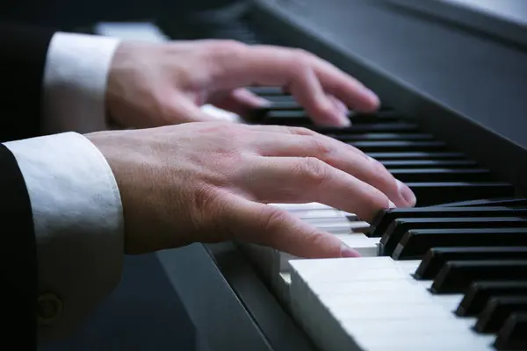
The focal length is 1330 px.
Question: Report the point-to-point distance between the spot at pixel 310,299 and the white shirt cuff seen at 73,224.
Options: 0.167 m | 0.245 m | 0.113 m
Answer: 0.167 m

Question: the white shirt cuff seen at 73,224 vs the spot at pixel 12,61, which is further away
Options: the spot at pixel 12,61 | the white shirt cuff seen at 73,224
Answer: the spot at pixel 12,61

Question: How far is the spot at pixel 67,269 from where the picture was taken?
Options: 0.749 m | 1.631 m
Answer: 0.749 m

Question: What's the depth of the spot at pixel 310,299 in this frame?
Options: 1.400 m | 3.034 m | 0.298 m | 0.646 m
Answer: 0.646 m

